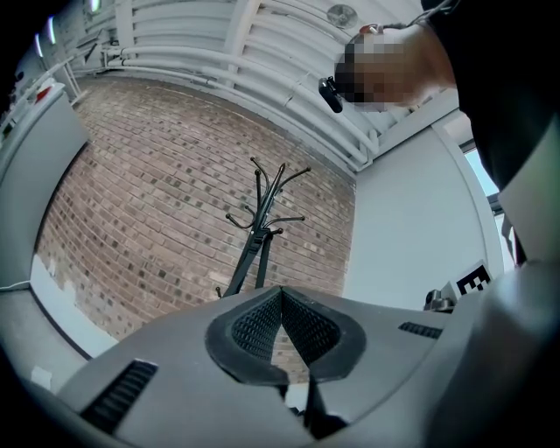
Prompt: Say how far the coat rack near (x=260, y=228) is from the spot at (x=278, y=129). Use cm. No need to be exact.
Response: About 117 centimetres

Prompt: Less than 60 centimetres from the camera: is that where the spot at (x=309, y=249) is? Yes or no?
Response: No

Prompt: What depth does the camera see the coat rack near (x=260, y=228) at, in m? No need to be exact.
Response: About 0.52 metres

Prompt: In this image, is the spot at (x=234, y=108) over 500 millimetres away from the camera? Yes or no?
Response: Yes

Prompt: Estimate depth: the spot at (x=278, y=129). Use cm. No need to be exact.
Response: About 118 centimetres

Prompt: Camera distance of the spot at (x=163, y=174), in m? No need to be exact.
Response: About 0.67 metres

